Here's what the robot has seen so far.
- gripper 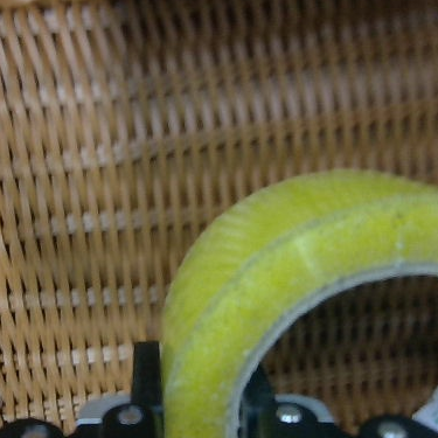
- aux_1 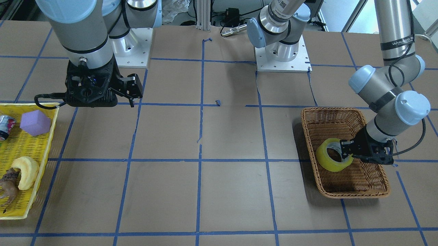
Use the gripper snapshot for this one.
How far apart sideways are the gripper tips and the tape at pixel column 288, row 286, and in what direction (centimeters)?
1.6 cm right
